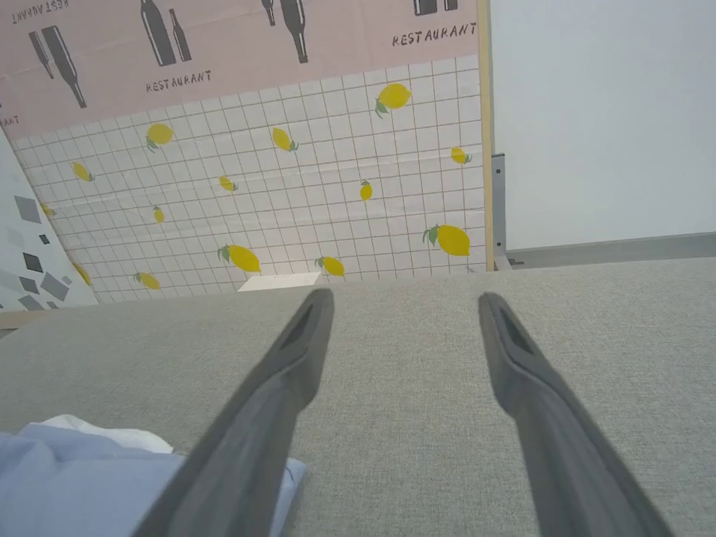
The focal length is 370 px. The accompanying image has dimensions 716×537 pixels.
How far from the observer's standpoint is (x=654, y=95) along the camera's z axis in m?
0.769

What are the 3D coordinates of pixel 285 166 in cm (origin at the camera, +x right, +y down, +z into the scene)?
(-16.5, -23.5, 86.5)

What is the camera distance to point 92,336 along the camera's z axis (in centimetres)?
44.8

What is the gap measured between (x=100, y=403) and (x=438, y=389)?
0.287m

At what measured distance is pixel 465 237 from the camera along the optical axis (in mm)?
842

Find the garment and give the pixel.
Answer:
[34, 476]

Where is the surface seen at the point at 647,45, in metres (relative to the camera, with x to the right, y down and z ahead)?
(0.636, -0.494, 0.732)

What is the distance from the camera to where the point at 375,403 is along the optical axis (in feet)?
0.868

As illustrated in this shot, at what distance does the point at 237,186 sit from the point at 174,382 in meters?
0.665

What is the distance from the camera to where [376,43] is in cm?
71.1

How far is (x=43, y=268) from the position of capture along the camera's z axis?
1.169 meters

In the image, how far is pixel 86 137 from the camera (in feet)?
3.064

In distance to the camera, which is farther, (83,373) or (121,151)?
(121,151)

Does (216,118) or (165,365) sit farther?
(216,118)

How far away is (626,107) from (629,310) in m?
0.752

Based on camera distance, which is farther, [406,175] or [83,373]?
[406,175]

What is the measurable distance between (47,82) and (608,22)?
50.47 inches

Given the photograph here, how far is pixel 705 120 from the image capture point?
0.765 m
